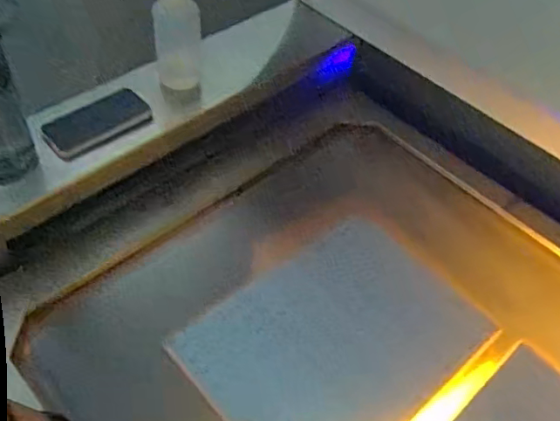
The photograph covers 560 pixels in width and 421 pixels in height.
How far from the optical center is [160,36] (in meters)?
0.925

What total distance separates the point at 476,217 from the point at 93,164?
1.983 ft

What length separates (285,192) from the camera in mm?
952

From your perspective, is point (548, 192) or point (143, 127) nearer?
point (143, 127)

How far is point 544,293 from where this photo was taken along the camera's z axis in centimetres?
87.9

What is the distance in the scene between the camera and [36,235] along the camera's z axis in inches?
30.64

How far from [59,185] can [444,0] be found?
0.608 meters

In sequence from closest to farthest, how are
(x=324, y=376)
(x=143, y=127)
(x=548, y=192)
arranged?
(x=324, y=376) < (x=143, y=127) < (x=548, y=192)

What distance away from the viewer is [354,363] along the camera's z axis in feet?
2.563

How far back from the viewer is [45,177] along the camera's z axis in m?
0.778

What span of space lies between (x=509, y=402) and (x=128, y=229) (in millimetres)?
576

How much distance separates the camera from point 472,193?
0.963m

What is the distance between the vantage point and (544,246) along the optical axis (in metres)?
0.900

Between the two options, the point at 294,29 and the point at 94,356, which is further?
the point at 294,29

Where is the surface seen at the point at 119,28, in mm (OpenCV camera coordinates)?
(-277, -315, 995)

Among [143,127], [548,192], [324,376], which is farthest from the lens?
[548,192]

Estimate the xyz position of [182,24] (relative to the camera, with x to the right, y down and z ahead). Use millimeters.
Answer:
(-148, -284, 874)

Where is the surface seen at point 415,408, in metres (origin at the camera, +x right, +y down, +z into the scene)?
(0.176, 0.256, 0.745)

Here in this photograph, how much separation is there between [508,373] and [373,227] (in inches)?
11.96

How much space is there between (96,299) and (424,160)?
1.920 ft

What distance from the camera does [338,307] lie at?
0.841 meters

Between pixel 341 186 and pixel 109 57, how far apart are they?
0.488 m

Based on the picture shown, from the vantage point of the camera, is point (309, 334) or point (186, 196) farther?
point (186, 196)
